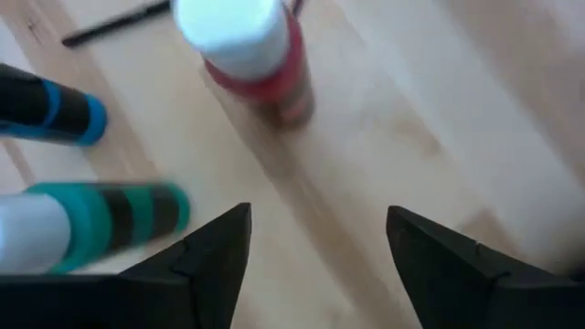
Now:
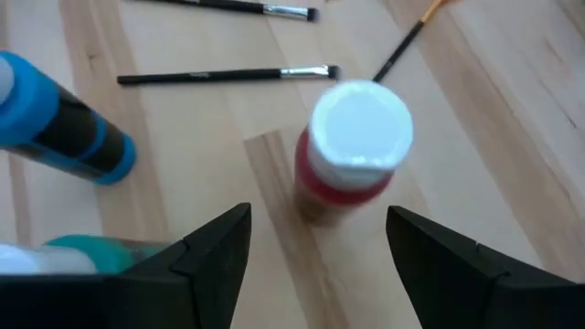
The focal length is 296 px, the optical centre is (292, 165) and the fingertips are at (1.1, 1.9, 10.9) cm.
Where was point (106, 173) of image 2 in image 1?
[81, 134]
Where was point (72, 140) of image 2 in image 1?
[24, 110]
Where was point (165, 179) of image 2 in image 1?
[139, 127]
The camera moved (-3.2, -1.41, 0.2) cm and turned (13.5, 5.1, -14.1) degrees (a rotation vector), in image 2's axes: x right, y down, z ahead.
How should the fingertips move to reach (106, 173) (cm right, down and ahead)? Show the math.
Same point in image 1: (81, 134)
Lens distortion: small
Without the rotation = (81, 134) rotated by (-13.5, -5.1, 14.1) degrees = (49, 147)
Disparity in x = 49 − 106 = -57 px
Pixels from centre = 49 − 292 = -243 px
Depth = (focal length × move right − pixels from centre × move ahead) ÷ disparity = (296 × (-3.2) − (-243) × 0.2) ÷ (-57) = (-947.2 − (-48.6)) ÷ (-57) = -898.6 ÷ (-57) = 15.8 cm
Right of the camera = (x − centre x) × depth ÷ focal length = (106 − 292) × 15.8 ÷ 296 = -9.9 cm
Down from the camera = (y − centre y) × depth ÷ focal length = (173 − 165) × 15.8 ÷ 296 = 0.4 cm
Offset = (right, down, depth) − fingertips = (-9.9, 0.4, 15.8) − (1.1, 1.9, 10.9) = (-11.0, -1.5, 4.9) cm
Between the fingers? no
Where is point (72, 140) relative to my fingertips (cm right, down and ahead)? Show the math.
Same point in image 1: (24, 110)
Lens distortion: small
Without the rotation = (24, 110) rotated by (-13.5, -5.1, 14.1) degrees = (0, 109)
Disparity in x = 0 − 72 = -72 px
Pixels from centre = 0 − 292 = -292 px
Depth = (focal length × move right − pixels from centre × move ahead) ÷ disparity = (296 × (-3.2) − (-292) × 0.2) ÷ (-72) = (-947.2 − (-58.4)) ÷ (-72) = -888.8 ÷ (-72) = 12.3 cm
Right of the camera = (x − centre x) × depth ÷ focal length = (72 − 292) × 12.3 ÷ 296 = -9.1 cm
Down from the camera = (y − centre y) × depth ÷ focal length = (140 − 165) × 12.3 ÷ 296 = -1.0 cm
Offset = (right, down, depth) − fingertips = (-9.1, -1.0, 12.3) − (1.1, 1.9, 10.9) = (-10.2, -2.9, 1.4) cm
Between the fingers? no
